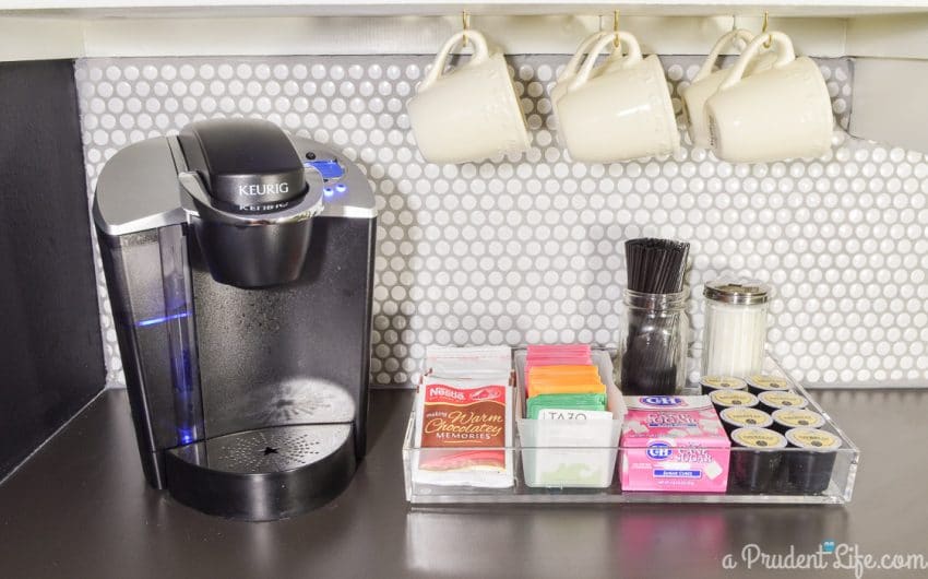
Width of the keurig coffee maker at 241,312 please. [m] Just about 0.214 m.
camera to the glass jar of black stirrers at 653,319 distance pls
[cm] Somewhere near 128.7 cm.
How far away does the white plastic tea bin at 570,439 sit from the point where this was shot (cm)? Around 115.8 cm.
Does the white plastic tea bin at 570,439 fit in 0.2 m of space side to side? yes
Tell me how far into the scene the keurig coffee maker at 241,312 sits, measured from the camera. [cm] It's 115.4 cm away.
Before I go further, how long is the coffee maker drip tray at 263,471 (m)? 0.160 m end to end.
